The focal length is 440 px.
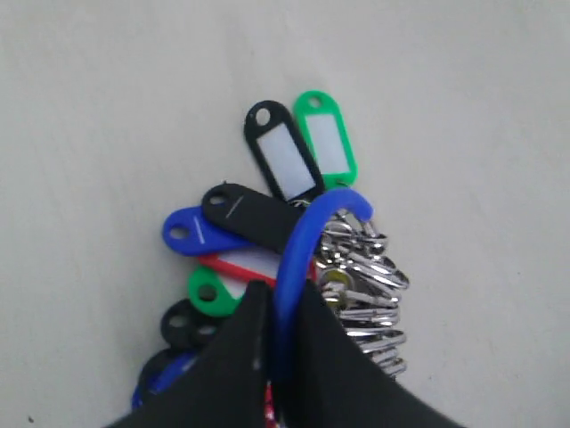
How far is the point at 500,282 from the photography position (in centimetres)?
20.4

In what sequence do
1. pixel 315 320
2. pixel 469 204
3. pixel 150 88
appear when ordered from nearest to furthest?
pixel 315 320 < pixel 150 88 < pixel 469 204

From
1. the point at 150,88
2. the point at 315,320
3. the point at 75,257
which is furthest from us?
the point at 150,88

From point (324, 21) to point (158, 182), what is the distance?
0.112 metres

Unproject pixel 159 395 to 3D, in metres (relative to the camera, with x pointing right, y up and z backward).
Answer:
(-0.018, -0.030, -0.066)

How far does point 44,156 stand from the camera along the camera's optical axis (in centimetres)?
15.1

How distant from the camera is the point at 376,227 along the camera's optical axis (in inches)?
7.36

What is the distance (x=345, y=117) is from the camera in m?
0.199

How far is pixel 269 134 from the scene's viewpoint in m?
0.178

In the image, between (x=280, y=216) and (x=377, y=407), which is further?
(x=280, y=216)

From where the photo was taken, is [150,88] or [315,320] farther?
[150,88]

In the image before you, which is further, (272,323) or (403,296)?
(403,296)

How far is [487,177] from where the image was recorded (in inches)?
8.62

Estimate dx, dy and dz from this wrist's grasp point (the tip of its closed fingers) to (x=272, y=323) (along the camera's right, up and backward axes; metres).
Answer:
(-0.002, 0.003, 0.021)

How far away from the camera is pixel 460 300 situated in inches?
7.65

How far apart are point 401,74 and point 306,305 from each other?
153 mm

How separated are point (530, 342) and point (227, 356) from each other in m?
0.177

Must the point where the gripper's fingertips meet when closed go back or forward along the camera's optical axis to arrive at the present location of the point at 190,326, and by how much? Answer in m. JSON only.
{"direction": "forward", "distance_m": 0.026}

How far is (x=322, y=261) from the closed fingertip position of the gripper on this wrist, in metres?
0.037

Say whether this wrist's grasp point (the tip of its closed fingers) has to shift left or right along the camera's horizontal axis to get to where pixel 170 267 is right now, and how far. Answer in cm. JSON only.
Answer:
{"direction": "left", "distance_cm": 4.0}

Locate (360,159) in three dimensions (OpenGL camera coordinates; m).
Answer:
(0.034, 0.017, -0.196)

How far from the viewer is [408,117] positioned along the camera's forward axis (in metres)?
0.212

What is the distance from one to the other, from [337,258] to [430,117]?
0.101 m

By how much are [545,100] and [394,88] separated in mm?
99

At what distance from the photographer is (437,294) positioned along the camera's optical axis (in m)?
0.191

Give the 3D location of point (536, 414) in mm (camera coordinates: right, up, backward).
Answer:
(110, -95, -193)

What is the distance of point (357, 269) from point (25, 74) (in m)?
0.137
